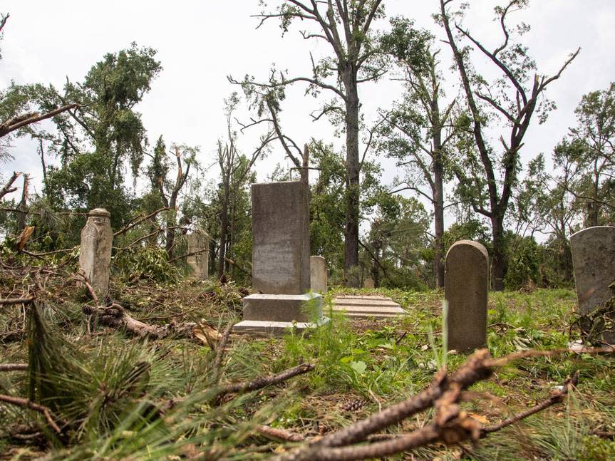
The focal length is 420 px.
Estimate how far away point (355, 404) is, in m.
2.553
